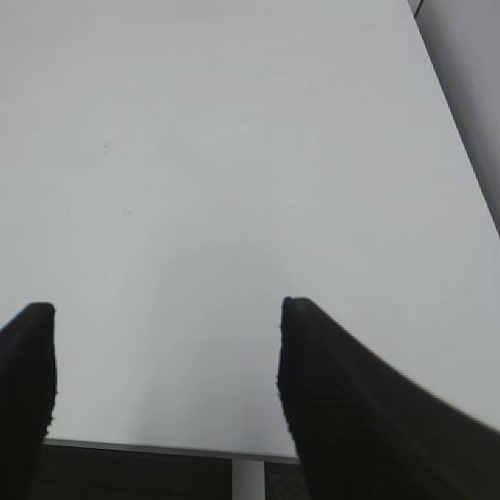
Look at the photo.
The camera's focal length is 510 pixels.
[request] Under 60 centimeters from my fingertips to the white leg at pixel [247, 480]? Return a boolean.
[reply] true
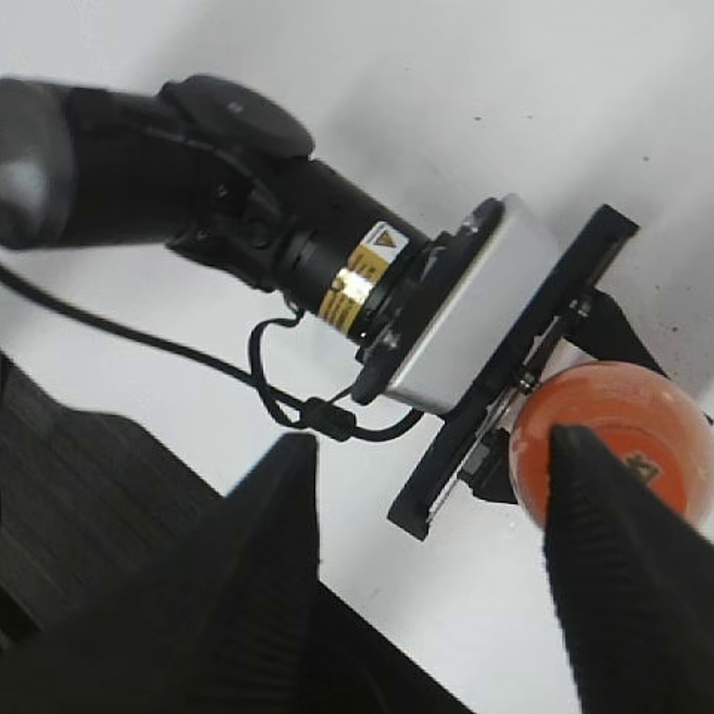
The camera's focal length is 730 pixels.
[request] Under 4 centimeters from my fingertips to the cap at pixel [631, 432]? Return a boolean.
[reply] false
